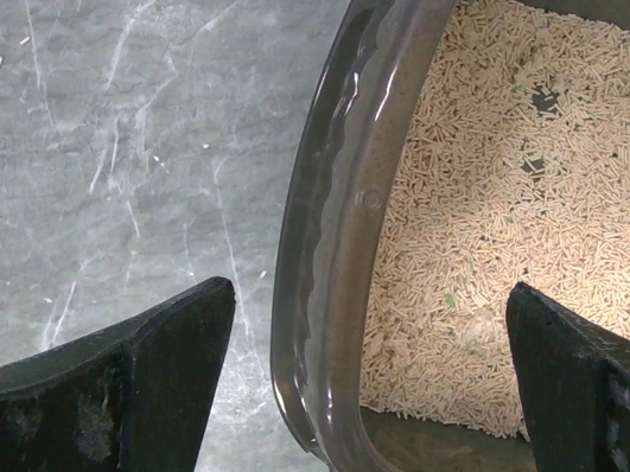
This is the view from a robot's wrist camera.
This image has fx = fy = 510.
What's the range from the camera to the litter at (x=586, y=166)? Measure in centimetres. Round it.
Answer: approximately 26 centimetres
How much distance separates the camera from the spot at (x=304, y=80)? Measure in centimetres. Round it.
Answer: approximately 28 centimetres
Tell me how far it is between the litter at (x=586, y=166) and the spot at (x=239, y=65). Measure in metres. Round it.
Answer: approximately 0.19 metres
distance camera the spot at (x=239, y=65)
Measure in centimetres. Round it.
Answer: approximately 28 centimetres
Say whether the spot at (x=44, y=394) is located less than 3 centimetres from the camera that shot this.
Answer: no
